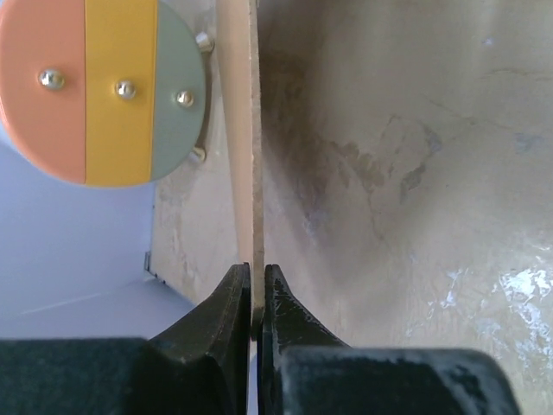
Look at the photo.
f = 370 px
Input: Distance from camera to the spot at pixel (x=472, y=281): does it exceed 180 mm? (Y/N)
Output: Y
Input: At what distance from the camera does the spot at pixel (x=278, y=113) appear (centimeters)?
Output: 44 cm
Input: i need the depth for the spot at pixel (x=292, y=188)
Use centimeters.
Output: 44 cm
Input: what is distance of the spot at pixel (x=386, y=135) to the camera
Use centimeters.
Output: 36 cm
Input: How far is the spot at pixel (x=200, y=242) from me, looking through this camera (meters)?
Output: 0.58 m
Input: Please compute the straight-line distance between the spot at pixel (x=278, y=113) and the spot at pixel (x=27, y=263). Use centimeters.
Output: 45 cm
